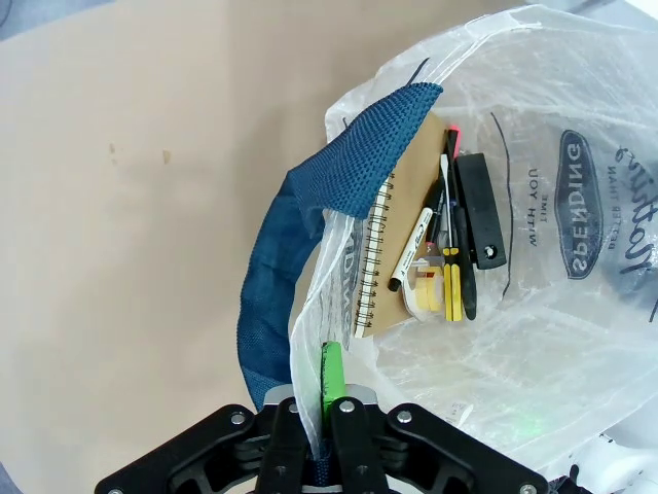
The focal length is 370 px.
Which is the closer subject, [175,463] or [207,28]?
[175,463]

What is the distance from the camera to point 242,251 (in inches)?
14.07

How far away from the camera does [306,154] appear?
35.7 cm

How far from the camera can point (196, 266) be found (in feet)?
1.15

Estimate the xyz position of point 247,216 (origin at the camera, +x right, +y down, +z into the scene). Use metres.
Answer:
(-0.079, -0.035, 0.354)

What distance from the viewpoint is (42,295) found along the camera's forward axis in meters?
0.31

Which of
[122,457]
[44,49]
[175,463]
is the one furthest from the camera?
[122,457]

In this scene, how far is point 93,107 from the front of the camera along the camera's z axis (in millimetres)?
301

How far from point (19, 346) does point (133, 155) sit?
10.26 inches

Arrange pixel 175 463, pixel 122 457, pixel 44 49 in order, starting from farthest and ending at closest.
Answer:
pixel 122 457 → pixel 44 49 → pixel 175 463

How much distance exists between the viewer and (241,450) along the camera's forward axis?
3.66 inches

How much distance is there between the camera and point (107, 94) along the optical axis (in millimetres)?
302

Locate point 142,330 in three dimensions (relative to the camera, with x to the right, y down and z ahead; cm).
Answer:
(-19.1, 8.0, 34.4)

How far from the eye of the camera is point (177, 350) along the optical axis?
0.36 meters

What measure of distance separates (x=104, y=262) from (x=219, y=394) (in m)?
0.18

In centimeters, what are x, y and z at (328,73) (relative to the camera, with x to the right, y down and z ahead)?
(0.0, -18.2, 35.0)

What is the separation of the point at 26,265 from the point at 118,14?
0.926 feet

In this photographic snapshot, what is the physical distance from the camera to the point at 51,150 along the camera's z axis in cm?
29.6

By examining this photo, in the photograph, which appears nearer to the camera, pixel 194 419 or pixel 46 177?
pixel 46 177

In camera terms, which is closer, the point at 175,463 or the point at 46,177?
the point at 175,463

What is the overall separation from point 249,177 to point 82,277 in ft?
0.66

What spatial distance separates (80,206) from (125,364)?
17.2 cm

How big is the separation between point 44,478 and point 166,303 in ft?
1.15
